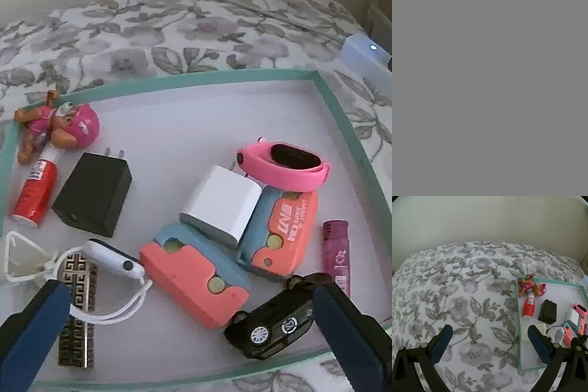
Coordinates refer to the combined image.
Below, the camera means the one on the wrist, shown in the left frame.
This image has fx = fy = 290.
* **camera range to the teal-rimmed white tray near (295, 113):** 25 cm.
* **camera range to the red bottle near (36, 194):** 20 cm.
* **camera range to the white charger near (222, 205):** 18 cm.
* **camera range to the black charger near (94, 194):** 19 cm.
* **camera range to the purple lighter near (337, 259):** 18 cm.
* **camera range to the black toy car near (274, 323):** 14 cm.
